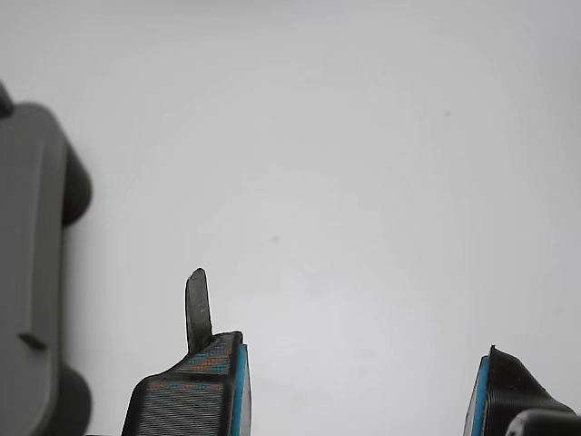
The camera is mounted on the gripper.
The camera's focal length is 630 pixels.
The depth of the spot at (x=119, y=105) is 34.9 cm.
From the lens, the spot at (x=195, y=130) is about 33.9 cm away.
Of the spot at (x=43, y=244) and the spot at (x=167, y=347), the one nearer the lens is the spot at (x=43, y=244).
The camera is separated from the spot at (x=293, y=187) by 32.1 cm.
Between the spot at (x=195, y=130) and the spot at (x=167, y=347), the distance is 12.2 cm.
